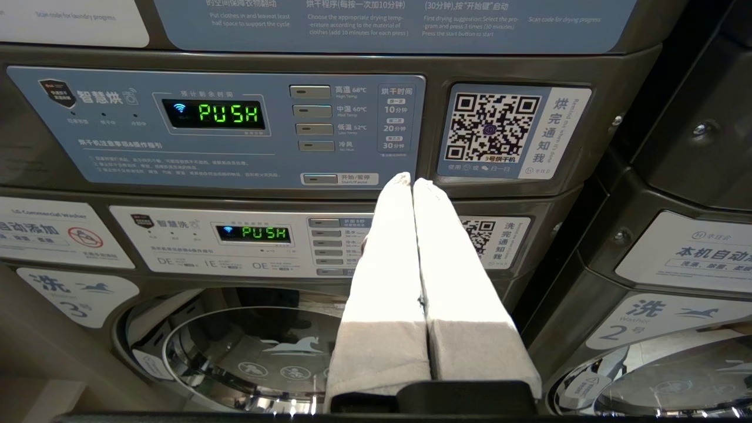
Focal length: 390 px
Question: If you swept your gaze across the photo from one side edge to the other, which edge, left or right, should you start from to reach the blue label at (513, 27) as late as possible?
Answer: left

Question: Rotate the picture 90 degrees anticlockwise: which edge, bottom or top, is the blue label at (513, 27) now closer to?
Answer: top

